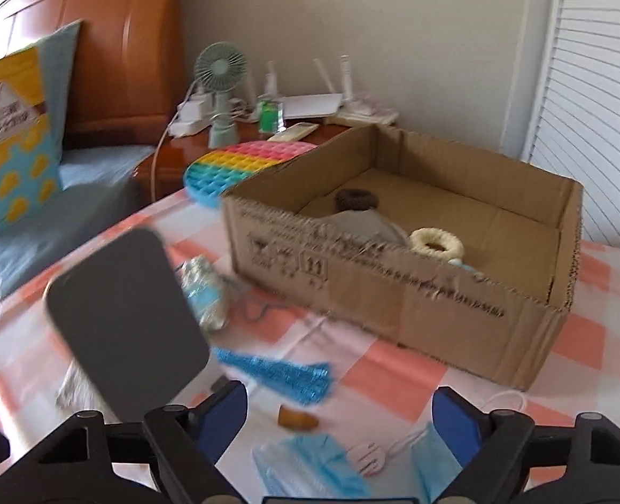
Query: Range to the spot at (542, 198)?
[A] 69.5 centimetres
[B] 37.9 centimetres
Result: [B] 37.9 centimetres
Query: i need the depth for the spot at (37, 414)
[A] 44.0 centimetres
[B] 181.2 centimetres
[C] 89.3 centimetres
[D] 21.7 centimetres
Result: [D] 21.7 centimetres
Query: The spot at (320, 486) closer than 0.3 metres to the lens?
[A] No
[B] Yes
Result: [B] Yes
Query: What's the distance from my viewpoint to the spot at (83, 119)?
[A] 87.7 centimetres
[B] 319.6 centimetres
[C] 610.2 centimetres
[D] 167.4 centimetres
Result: [A] 87.7 centimetres
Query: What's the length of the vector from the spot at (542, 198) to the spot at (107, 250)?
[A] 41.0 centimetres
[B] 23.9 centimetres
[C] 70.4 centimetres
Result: [A] 41.0 centimetres
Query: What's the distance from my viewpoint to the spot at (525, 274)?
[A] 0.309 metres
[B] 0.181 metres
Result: [A] 0.309 metres
